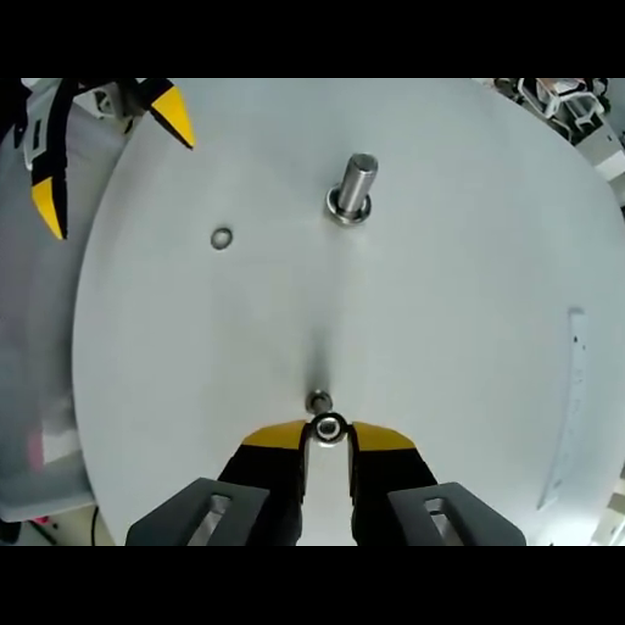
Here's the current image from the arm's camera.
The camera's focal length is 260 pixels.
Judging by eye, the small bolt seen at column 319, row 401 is 17 centimeters from the camera.
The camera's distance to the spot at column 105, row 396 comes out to 17 centimeters.
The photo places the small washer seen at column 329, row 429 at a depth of 12 centimeters.
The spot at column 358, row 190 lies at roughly 16 centimeters from the camera.
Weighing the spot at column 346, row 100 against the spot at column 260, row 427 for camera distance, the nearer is the spot at column 260, row 427.
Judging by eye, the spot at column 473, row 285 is 20 centimeters from the camera.
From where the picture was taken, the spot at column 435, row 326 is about 19 centimeters away.
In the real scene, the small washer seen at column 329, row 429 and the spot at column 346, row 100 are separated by 32 centimeters, point to point.
